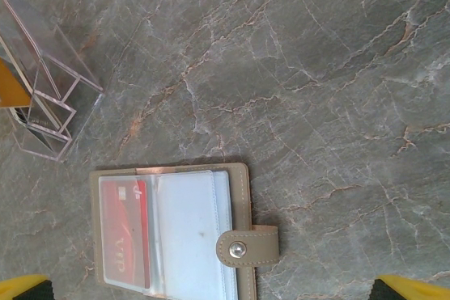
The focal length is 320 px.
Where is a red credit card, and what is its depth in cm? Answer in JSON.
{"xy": [124, 223], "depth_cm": 26.2}
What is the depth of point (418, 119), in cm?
15.4
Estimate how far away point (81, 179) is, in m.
0.306
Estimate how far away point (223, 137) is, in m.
0.216
